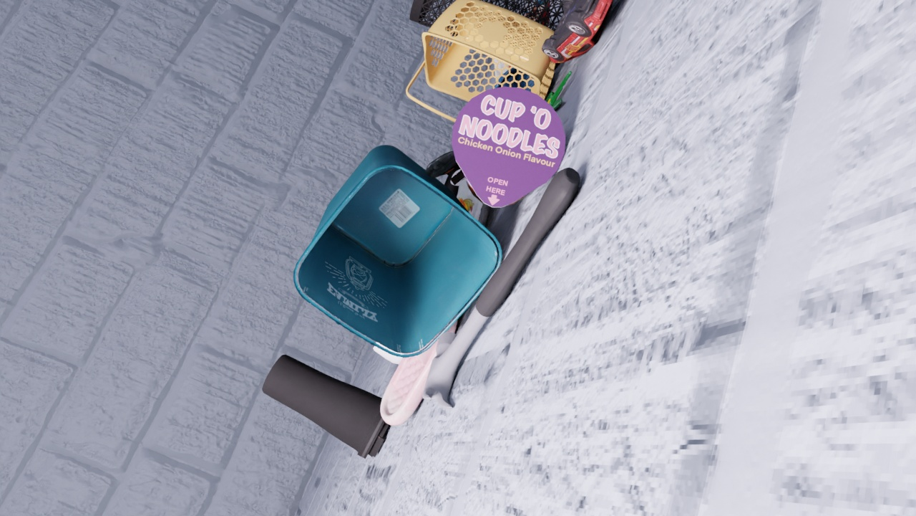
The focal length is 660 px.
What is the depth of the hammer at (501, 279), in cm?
65.9
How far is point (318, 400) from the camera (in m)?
1.054
